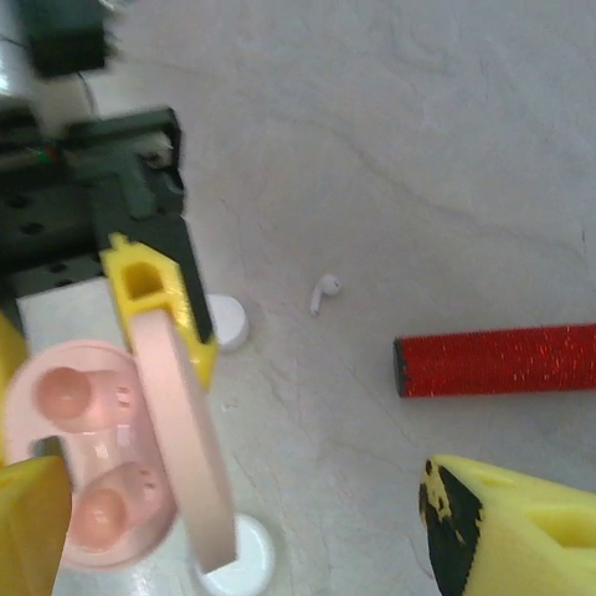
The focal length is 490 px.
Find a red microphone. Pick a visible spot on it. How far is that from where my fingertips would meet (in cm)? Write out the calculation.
Where the fingertips would meet: at (244, 483), depth ~ 9.3 cm
Red microphone: at (515, 360), depth ~ 28.7 cm
Ahead = object depth - fingertip depth = 28.7 - 9.3 = 19.4 cm
Right of the fingertips ~ 16.4 cm
Down from the fingertips ~ 0.1 cm
Total distance = sqrt(ahead**2 + right**2 + down**2) = sqrt(19.4**2 + 16.4**2 + 0.1**2) = 25.4 cm
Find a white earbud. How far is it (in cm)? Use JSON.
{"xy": [325, 289], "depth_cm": 36.5}
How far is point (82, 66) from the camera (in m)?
0.095
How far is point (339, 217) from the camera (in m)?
0.397
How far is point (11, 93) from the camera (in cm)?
8.1
